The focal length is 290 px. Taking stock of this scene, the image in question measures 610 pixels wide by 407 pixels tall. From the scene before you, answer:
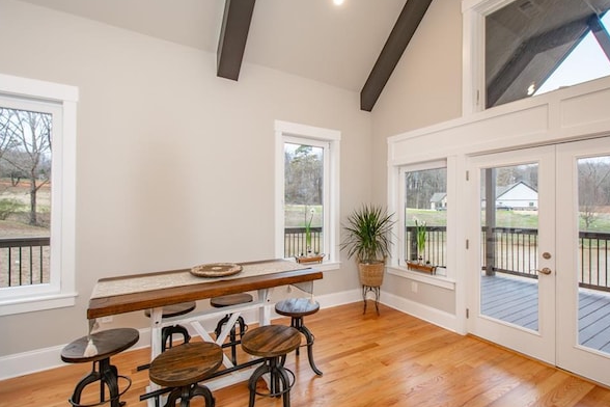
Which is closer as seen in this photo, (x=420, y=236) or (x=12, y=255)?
(x=12, y=255)

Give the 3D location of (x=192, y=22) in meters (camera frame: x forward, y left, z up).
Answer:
(3.09, 1.17, 1.89)

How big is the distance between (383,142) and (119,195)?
342 cm

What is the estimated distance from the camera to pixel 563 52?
2596 millimetres

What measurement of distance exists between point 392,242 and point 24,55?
444 cm

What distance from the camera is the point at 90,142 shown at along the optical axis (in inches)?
113

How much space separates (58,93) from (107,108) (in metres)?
0.37

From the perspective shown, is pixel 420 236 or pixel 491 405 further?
pixel 420 236

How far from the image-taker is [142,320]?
3112mm

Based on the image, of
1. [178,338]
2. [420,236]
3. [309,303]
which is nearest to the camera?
[309,303]

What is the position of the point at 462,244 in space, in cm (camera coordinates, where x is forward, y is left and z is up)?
(326, -178, -46)

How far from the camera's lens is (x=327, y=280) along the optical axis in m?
4.20

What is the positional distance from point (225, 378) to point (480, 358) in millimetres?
2291

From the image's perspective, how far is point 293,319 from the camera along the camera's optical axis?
2624 mm

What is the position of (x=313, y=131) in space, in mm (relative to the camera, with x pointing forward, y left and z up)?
(4070, -132, 1003)

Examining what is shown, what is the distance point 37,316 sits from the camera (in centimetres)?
269

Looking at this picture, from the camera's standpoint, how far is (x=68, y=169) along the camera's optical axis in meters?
2.78

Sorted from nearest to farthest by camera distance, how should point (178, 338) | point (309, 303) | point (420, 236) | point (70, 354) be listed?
point (70, 354) → point (309, 303) → point (178, 338) → point (420, 236)

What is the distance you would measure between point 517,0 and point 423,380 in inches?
147

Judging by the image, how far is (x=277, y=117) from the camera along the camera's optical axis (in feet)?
12.5

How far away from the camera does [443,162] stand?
140 inches

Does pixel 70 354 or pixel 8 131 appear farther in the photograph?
pixel 8 131

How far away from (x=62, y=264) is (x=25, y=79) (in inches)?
64.8
